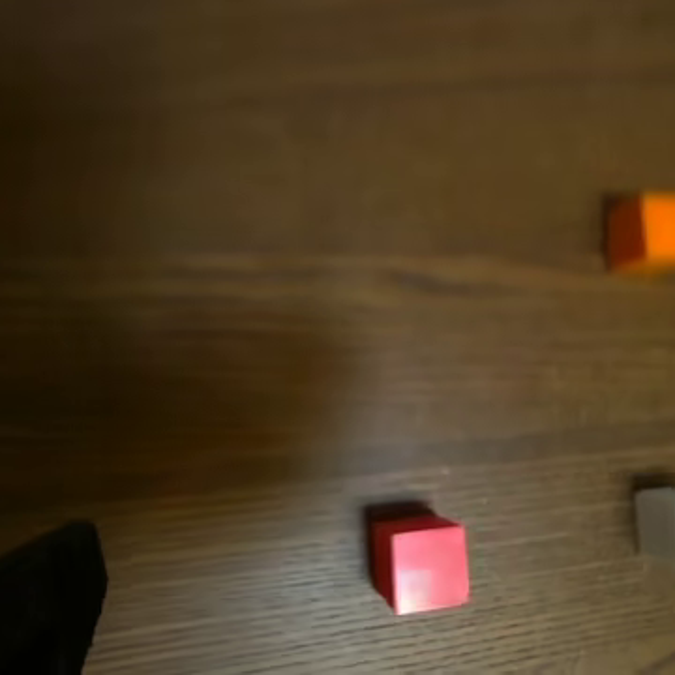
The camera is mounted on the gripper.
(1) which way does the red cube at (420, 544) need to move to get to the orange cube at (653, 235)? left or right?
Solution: right
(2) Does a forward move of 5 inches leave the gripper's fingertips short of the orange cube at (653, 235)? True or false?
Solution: true
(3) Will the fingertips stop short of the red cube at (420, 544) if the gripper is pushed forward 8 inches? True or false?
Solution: false
